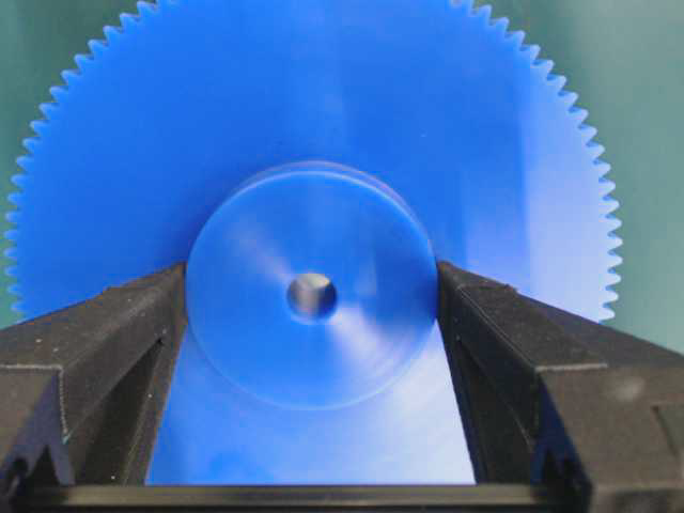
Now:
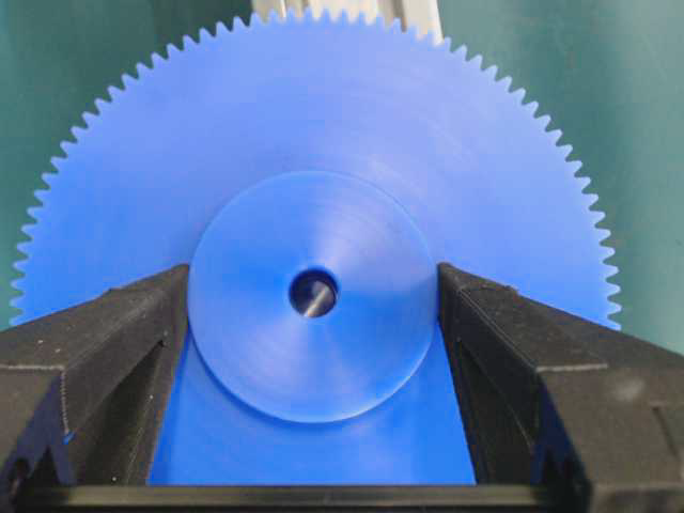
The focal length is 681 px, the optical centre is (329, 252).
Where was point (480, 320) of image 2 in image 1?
on the gripper
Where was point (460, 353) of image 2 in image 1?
on the gripper
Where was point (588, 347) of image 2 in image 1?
on the gripper
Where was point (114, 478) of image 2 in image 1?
on the gripper
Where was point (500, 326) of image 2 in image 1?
on the gripper
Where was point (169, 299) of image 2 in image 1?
on the gripper
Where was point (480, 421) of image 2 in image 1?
on the gripper
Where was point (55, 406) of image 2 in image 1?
on the gripper
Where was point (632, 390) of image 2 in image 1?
on the gripper
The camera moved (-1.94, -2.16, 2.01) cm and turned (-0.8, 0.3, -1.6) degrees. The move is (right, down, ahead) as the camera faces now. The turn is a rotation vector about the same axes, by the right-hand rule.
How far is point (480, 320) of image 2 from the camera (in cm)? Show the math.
Same point in image 1: it moves with the camera, so can't triangulate
Depth ≈ 12.2 cm
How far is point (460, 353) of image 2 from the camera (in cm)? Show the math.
Same point in image 1: it moves with the camera, so can't triangulate
Depth ≈ 14.0 cm
